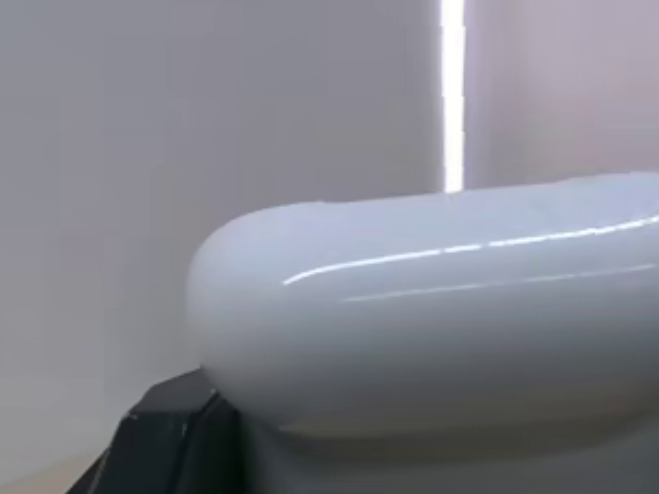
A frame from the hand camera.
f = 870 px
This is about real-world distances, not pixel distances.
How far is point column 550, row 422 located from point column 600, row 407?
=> 0.2 inches
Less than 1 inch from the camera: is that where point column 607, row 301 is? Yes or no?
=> No
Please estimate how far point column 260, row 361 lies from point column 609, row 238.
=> 1.3 inches
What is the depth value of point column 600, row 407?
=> 3.0 inches
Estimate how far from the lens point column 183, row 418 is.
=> 3.1 inches
